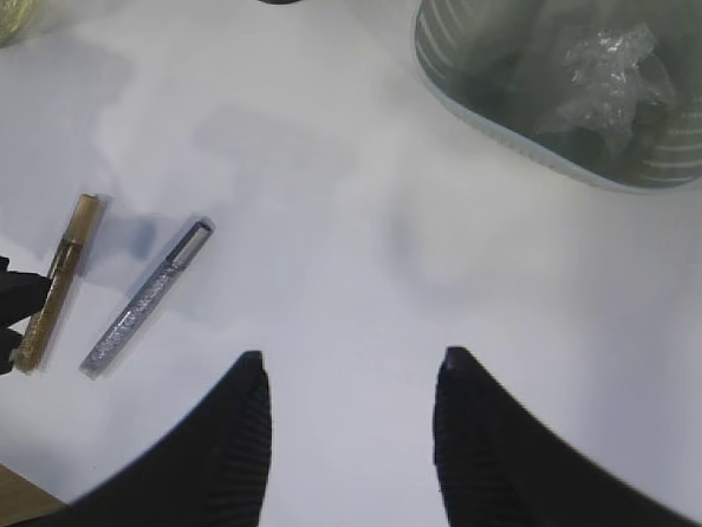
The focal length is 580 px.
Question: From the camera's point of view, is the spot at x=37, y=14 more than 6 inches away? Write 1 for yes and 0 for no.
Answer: 1

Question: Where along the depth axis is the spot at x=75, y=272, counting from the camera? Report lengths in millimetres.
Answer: Roughly 403 millimetres from the viewpoint.

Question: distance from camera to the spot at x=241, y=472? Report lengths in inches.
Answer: It's 3.7 inches away.

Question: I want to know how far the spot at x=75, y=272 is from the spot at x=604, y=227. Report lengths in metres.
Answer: It's about 0.343 metres.

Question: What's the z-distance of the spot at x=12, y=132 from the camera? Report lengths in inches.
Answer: That's 16.2 inches.

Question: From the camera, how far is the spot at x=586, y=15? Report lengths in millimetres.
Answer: Estimated at 326 millimetres.

